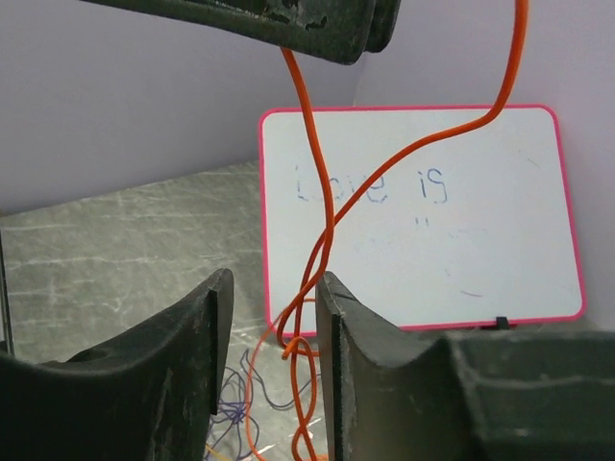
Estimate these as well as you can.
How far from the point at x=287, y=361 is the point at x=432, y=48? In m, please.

About 0.581 metres

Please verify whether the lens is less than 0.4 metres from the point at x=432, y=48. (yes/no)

No

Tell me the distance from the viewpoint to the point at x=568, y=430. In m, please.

About 0.031 metres

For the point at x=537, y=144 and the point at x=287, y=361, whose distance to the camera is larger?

The point at x=537, y=144

